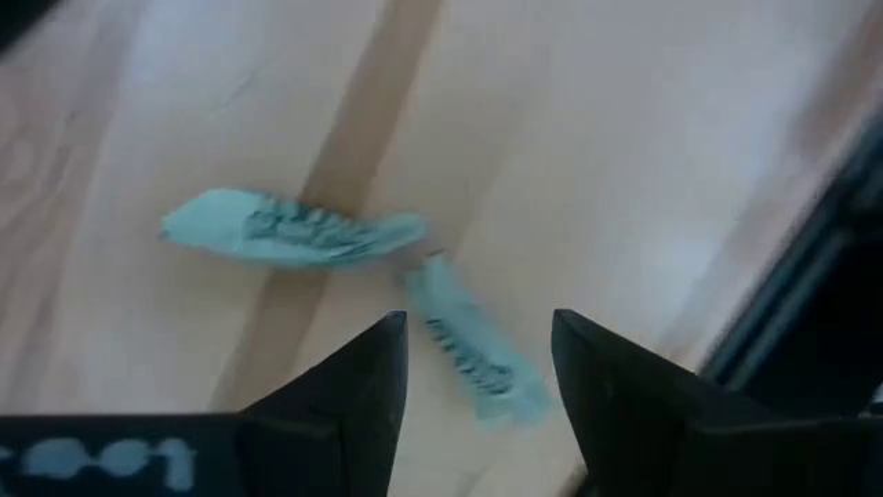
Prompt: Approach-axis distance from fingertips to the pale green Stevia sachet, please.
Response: roughly 1.8 cm

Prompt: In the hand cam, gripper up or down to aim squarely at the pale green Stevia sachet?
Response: down

